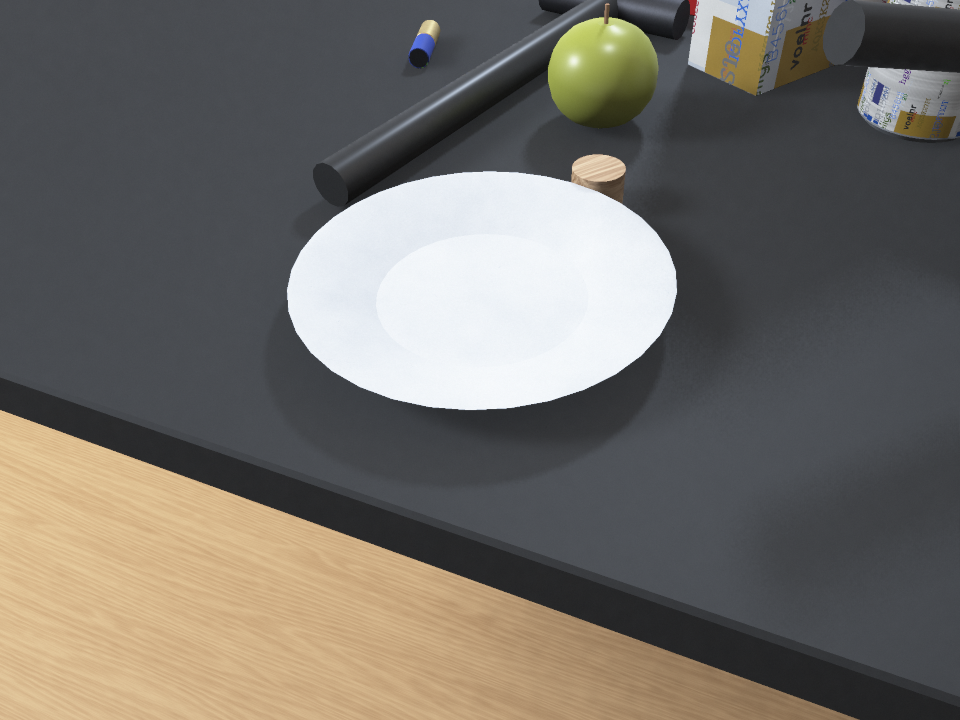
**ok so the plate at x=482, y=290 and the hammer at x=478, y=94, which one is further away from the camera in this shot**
The hammer.

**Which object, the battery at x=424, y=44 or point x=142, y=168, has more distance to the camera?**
The battery at x=424, y=44.

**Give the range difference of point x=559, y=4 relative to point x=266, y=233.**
188 mm.

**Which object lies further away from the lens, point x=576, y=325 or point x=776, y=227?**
Point x=776, y=227.

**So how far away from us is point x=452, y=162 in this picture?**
466 mm.

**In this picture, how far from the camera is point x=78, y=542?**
1161 mm.

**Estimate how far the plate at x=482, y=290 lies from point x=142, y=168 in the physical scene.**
233 mm.

